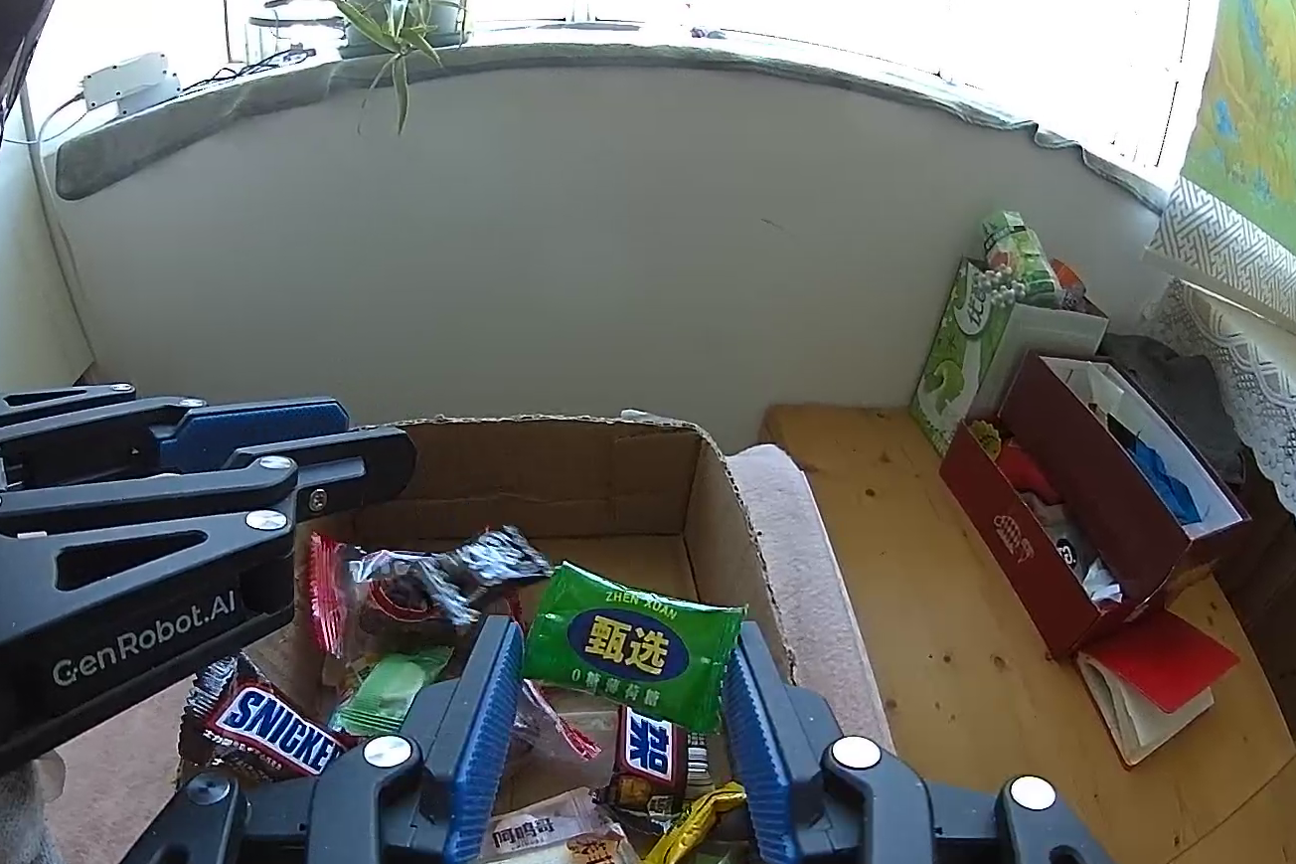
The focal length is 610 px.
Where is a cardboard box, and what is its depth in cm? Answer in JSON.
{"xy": [1036, 416], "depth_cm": 58.3}
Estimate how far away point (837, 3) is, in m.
0.986
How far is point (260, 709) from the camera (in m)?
0.147
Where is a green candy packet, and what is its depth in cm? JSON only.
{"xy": [654, 653], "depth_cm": 11.1}
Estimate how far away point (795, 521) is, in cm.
28.8
